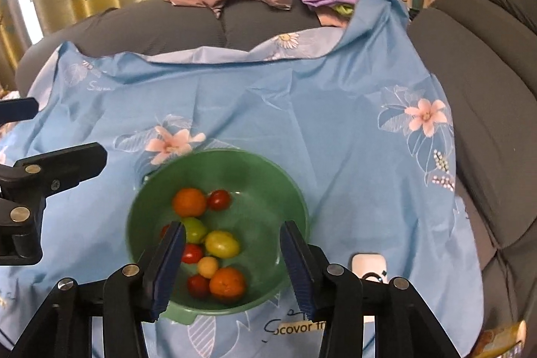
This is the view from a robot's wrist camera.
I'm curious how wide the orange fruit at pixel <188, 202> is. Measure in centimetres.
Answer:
About 4.7 centimetres.
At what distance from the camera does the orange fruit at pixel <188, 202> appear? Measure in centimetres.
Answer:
About 30.1 centimetres.
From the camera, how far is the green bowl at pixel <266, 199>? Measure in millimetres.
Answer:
About 311 millimetres.
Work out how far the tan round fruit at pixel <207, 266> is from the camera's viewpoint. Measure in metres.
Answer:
About 0.259 metres.
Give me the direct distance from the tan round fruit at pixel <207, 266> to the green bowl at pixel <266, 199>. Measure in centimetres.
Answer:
About 11.9 centimetres.
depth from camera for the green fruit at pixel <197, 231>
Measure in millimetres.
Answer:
About 283 millimetres.
